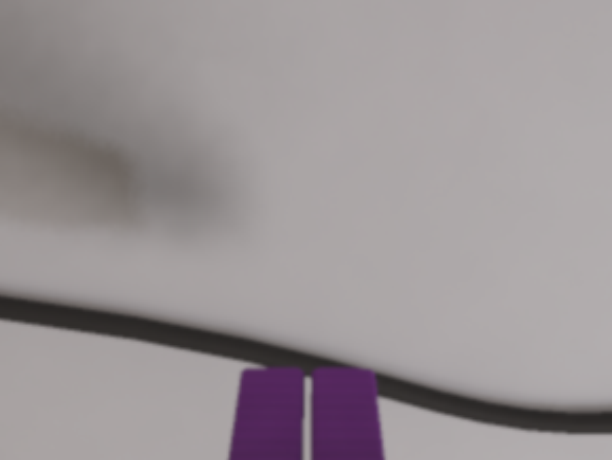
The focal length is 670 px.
Prompt: need distance the spot at pixel <579, 39> to the spot at pixel <610, 418>
(1) 7.1in (2) 4.0in (3) 2.2in (4) 12.6in
Response: (2) 4.0in

Prompt: Please verify whether the lens is less than 20in from the spot at pixel <43, 448>.
(1) No (2) Yes
Response: (2) Yes

Prompt: How much is the distance from the spot at pixel <462, 189> to the spot at pixel <257, 174>?
(1) 2.6in (2) 5.2in (3) 1.9in (4) 3.7in
Response: (3) 1.9in

Prompt: Find the distance between the spot at pixel <462, 189> and the camera.
(1) 2.7in (2) 1.8in (3) 6.1in (4) 4.1in
Response: (3) 6.1in

Prompt: Depth of the spot at pixel <257, 174> from the viewer?
(1) 3.6in (2) 6.1in (3) 18.0in (4) 10.5in
Response: (2) 6.1in

Prompt: What's the camera-distance offset of the spot at pixel <138, 418> beyond the spot at pixel <579, 39>?
(1) 2.8in (2) 4.4in (3) 6.9in (4) 1.8in
Response: (4) 1.8in

